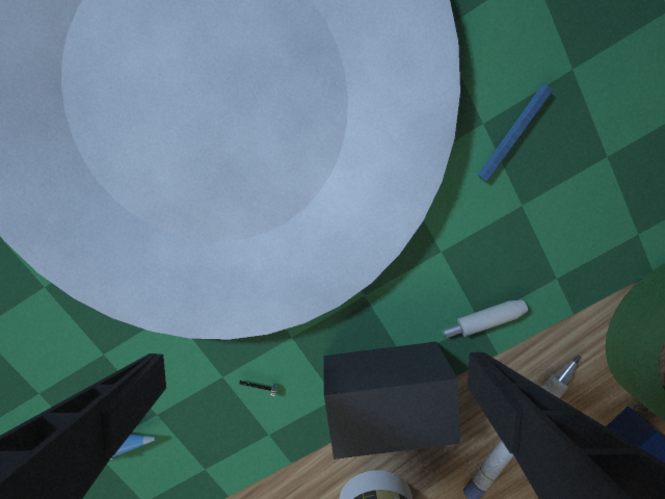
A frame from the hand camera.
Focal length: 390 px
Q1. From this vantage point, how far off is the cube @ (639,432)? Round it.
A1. The z-distance from the camera to the cube @ (639,432) is 23 centimeters.

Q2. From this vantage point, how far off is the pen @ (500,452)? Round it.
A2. The z-distance from the camera to the pen @ (500,452) is 25 centimeters.

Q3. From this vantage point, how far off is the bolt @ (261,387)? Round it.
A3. The z-distance from the camera to the bolt @ (261,387) is 23 centimeters.

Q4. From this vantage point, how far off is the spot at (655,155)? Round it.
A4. The z-distance from the camera to the spot at (655,155) is 21 centimeters.

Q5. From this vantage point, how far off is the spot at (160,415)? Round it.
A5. The z-distance from the camera to the spot at (160,415) is 24 centimeters.

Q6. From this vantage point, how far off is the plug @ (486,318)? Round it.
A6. The z-distance from the camera to the plug @ (486,318) is 22 centimeters.

